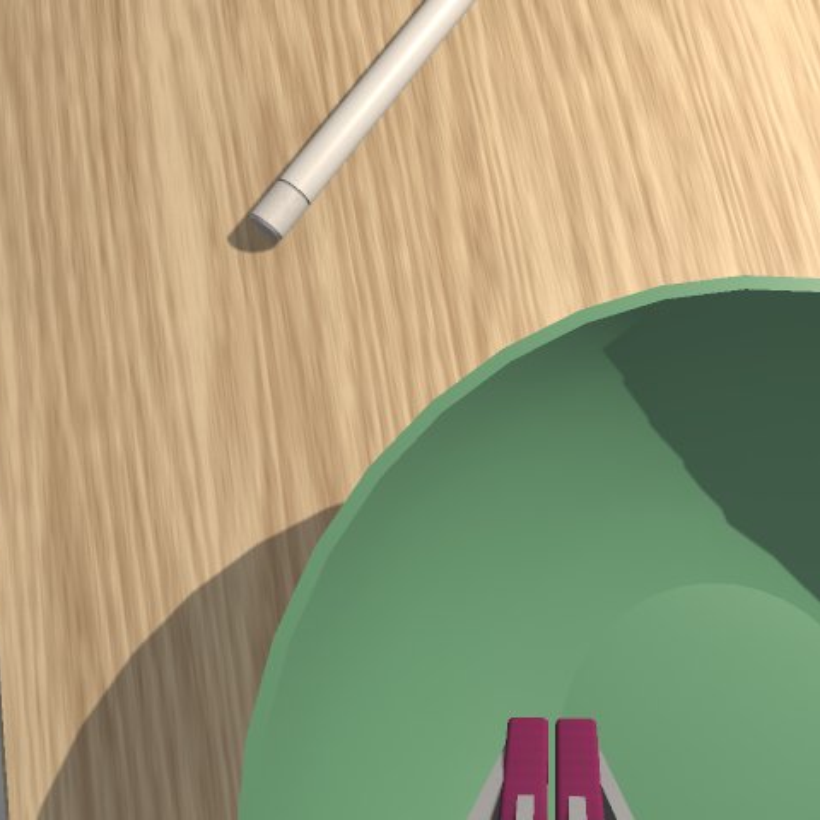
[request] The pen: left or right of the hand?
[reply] left
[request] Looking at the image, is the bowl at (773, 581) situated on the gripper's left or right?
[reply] right
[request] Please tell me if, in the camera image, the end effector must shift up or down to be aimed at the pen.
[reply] up
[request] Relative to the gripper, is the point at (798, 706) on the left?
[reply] no
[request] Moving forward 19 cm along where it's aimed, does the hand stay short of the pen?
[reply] no
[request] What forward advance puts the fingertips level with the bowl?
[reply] 9.2 cm
